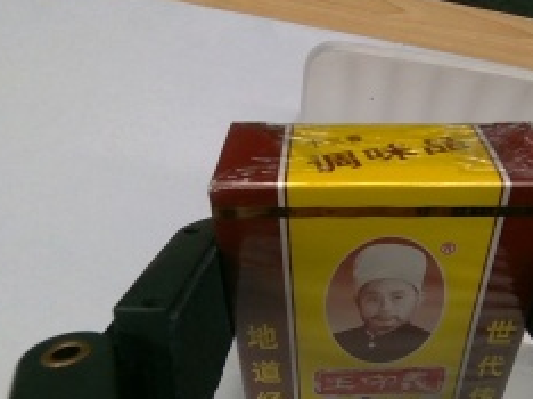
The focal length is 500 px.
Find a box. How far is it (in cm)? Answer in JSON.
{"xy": [388, 222], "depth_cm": 7.9}
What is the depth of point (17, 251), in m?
0.22
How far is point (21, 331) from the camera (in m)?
0.21
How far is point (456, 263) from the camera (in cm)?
8.4
